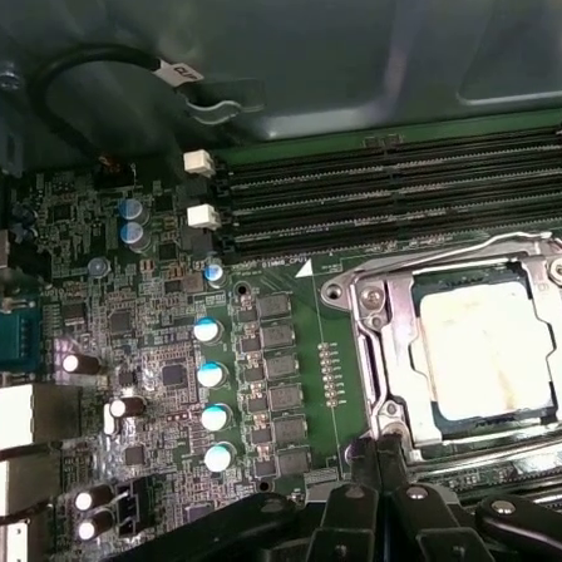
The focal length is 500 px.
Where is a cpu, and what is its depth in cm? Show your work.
Position in the image: (488, 343)
Edge pixels: (477, 284), (499, 414)
Span in pixels = √((499 - 477)² + (414 - 284)²) = 132 px
Physical span ≈ 4.4 cm
Distance = focal length × physical span / span in pixels = 500 × 4.4 / 132 = 16.7 cm
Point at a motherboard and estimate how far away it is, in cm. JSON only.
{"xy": [134, 335], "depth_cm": 17.2}
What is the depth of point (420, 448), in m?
0.164
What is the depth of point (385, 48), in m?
0.157
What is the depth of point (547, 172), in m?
0.191
